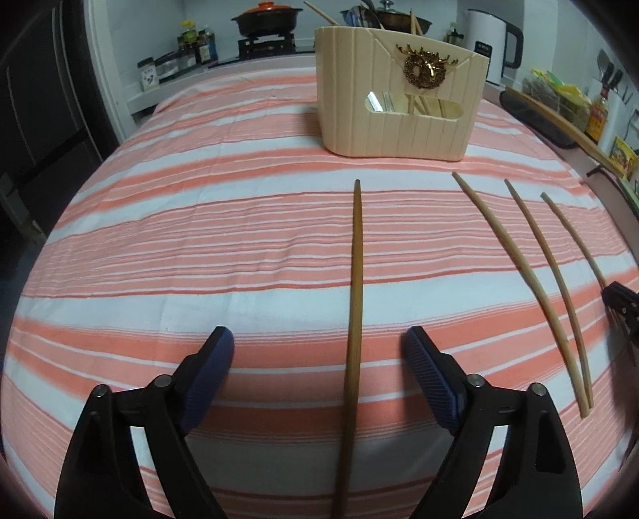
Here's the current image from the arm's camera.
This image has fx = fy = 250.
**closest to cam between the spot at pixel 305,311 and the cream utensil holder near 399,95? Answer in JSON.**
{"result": "spot at pixel 305,311"}

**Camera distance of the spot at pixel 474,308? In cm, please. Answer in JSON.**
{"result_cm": 11.9}

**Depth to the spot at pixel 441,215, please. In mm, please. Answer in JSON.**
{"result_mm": 165}

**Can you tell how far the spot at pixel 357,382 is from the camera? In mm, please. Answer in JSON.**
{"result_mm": 102}

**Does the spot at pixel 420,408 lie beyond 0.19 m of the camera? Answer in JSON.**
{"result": false}

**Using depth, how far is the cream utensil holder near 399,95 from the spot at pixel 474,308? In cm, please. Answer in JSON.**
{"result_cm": 17.3}

